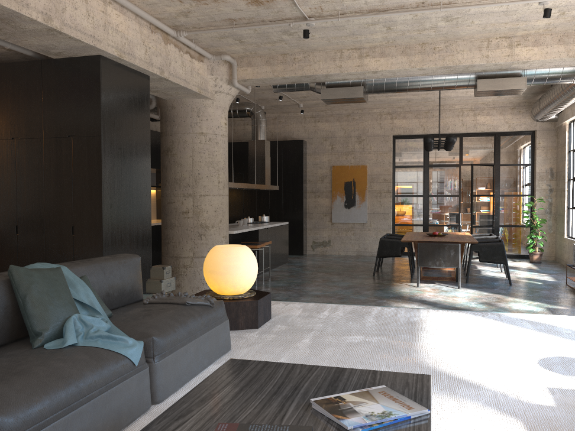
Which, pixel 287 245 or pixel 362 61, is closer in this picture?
pixel 362 61

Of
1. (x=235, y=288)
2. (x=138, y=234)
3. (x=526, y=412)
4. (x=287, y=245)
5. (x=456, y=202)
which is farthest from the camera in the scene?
(x=456, y=202)

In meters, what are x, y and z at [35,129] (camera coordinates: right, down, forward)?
(-2.75, -0.94, 5.75)

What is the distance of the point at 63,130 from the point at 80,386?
420 centimetres

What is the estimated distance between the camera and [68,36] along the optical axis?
4883 millimetres

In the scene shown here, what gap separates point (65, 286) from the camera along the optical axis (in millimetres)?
2648

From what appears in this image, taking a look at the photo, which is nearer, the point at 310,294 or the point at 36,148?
the point at 36,148

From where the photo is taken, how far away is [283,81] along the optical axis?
813cm

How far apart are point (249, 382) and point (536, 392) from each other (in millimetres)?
1676

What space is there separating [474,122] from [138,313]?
11.6 metres

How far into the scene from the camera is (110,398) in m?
2.29

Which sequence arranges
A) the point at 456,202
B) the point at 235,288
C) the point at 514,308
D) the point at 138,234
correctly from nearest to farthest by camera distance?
the point at 235,288, the point at 138,234, the point at 514,308, the point at 456,202

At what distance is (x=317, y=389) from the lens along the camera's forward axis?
203 centimetres

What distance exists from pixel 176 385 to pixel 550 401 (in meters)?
1.96

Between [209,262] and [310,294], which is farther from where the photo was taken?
[310,294]

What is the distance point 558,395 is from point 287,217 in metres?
11.1

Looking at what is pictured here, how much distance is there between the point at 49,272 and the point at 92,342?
448mm

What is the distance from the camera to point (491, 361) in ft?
11.0

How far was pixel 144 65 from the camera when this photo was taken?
6101 millimetres

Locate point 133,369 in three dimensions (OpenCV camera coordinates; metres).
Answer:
(-0.72, 0.73, 2.47)

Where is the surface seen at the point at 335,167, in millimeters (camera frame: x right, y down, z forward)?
(1268, -1275, 13789)

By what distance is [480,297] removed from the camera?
7.90m

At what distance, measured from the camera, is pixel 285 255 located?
12.0 meters
